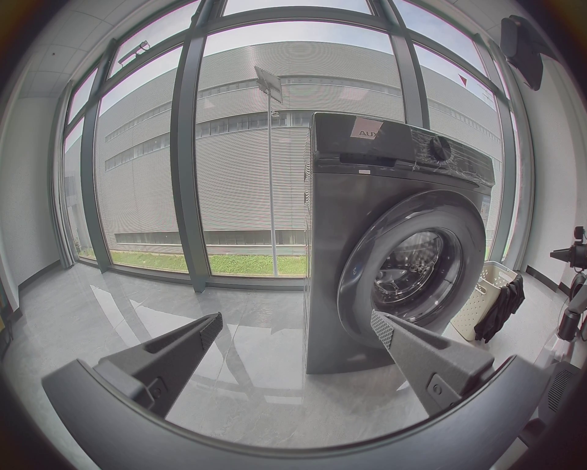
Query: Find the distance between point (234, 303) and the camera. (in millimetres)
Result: 933 millimeters.
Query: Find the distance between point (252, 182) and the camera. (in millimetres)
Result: 938 millimeters.
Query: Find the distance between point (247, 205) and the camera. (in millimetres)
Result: 980 millimeters.
